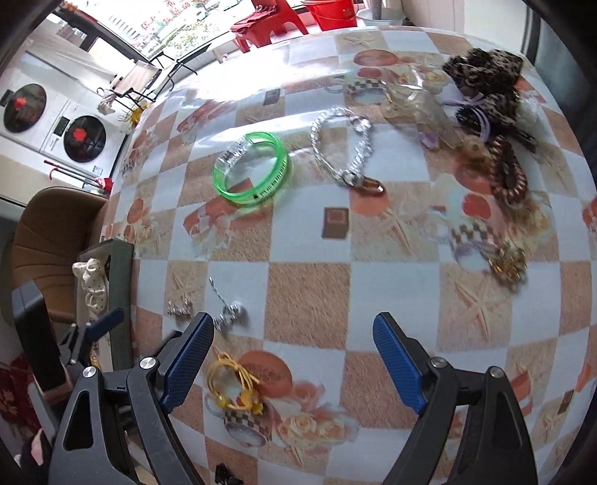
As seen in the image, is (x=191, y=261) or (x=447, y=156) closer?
(x=447, y=156)

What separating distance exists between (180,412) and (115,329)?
0.447ft

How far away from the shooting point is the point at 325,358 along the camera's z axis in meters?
0.16

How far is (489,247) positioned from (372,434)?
0.17 meters

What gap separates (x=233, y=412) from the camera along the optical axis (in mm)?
173

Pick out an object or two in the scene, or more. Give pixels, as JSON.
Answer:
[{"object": "green bangle", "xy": [252, 171]}, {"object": "brown chair", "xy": [49, 227]}, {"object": "yellow cord band", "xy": [233, 384]}, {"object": "gold brooch", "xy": [509, 263]}, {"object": "small black clip", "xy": [224, 476]}, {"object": "clear chain bracelet", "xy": [345, 149]}]

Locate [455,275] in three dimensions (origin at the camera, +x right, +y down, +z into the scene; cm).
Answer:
(11.5, 1.5, 13.3)

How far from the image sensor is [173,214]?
24.9 centimetres

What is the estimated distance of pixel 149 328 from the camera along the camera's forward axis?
0.765 feet

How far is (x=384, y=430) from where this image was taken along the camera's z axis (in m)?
0.13

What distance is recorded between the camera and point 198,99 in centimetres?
28.3

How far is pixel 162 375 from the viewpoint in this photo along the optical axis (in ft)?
0.21

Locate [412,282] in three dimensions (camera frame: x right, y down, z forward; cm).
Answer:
(8.4, 1.9, 14.4)

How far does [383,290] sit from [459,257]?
0.209 ft

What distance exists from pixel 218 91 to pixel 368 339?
14.29 inches

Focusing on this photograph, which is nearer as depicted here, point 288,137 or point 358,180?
point 358,180

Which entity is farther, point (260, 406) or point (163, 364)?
point (260, 406)

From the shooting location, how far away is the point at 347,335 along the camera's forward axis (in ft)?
0.51
